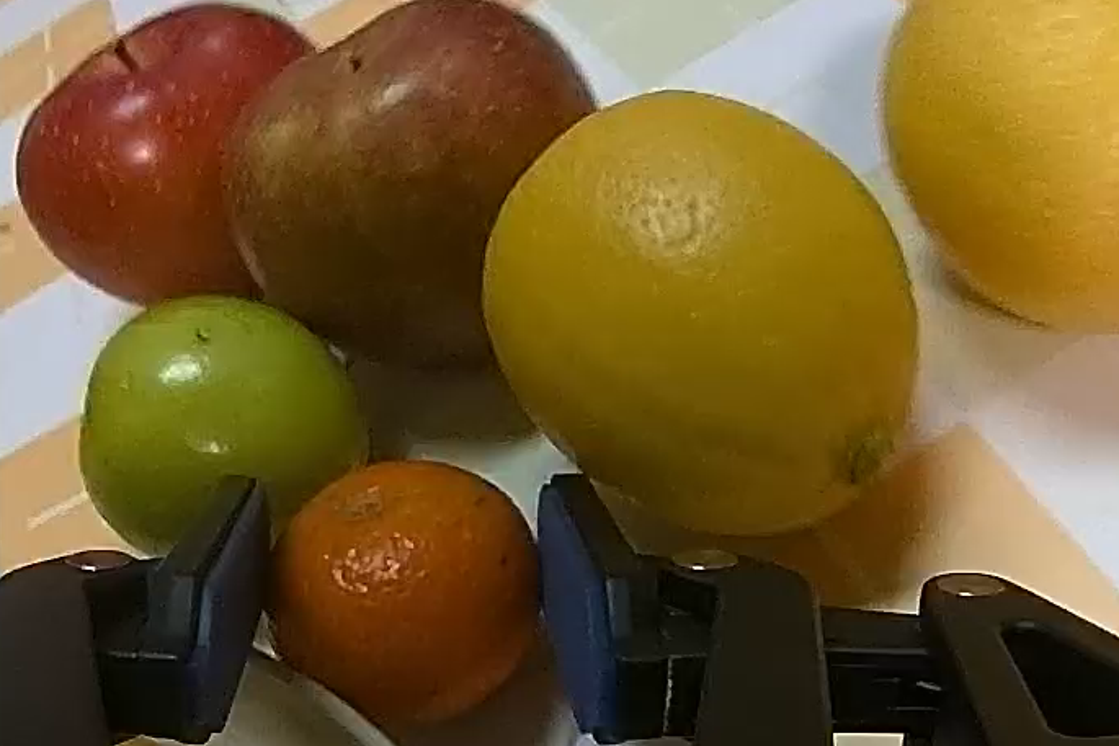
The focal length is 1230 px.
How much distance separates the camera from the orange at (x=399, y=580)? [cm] 13.3 cm.
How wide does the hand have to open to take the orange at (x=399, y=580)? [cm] 3.1 cm.
